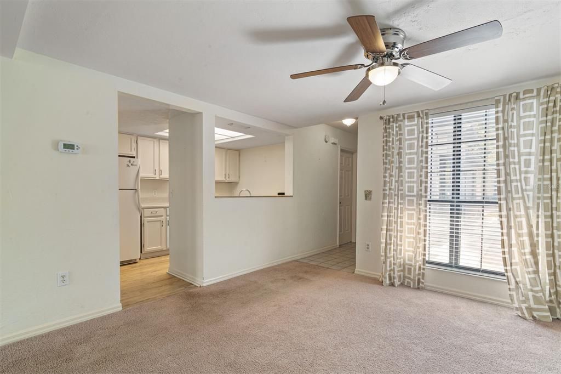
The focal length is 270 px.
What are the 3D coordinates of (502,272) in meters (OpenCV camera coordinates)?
(2.37, 0.91, 2.91)

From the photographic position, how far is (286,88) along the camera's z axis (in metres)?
2.91

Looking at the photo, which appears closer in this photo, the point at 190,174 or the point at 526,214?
the point at 526,214

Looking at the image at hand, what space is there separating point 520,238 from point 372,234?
5.22ft

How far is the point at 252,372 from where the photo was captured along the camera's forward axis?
181cm

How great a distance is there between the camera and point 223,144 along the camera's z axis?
592 cm

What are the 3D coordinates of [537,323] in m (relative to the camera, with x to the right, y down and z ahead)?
(2.34, 1.25, 2.49)

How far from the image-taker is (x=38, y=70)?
225cm

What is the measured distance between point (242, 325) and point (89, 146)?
2.14 meters

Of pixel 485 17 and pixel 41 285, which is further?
pixel 41 285

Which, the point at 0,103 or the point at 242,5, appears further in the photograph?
the point at 0,103

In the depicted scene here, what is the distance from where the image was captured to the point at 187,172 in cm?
365

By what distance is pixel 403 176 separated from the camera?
11.4 feet

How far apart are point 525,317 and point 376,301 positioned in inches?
52.4

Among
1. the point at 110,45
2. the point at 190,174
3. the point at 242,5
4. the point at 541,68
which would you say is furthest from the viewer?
the point at 190,174

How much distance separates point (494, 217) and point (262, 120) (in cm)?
319

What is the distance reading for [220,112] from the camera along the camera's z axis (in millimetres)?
3588

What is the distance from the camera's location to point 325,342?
217cm

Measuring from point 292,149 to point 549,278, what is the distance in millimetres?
3577

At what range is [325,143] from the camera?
563 centimetres

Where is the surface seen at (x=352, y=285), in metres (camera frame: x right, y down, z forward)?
(0.91, 1.25, 3.46)

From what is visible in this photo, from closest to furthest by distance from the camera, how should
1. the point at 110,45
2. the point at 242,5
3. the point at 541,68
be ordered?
1. the point at 242,5
2. the point at 110,45
3. the point at 541,68

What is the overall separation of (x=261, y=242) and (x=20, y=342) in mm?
2753
